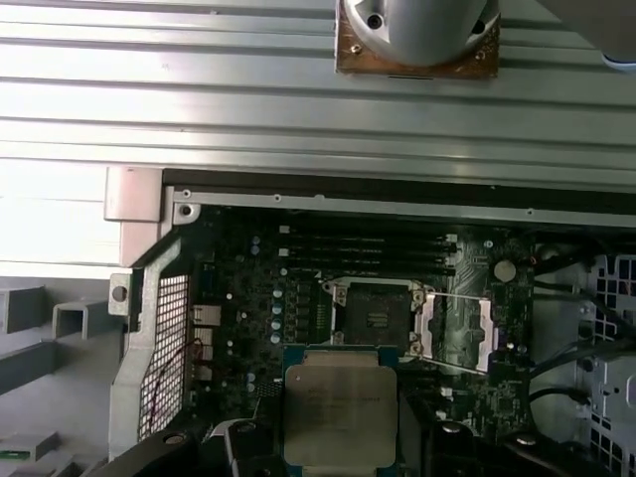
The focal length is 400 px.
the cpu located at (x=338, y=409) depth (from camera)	14.9 centimetres
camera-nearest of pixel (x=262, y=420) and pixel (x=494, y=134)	pixel (x=262, y=420)
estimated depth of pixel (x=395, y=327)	35.8 centimetres
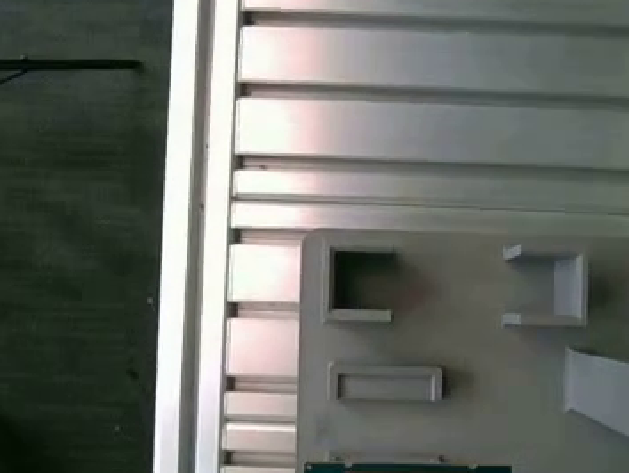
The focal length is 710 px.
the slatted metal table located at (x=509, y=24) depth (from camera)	38.8 centimetres
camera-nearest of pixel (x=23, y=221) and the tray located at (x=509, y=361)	the tray located at (x=509, y=361)
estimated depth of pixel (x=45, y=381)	125.3 centimetres
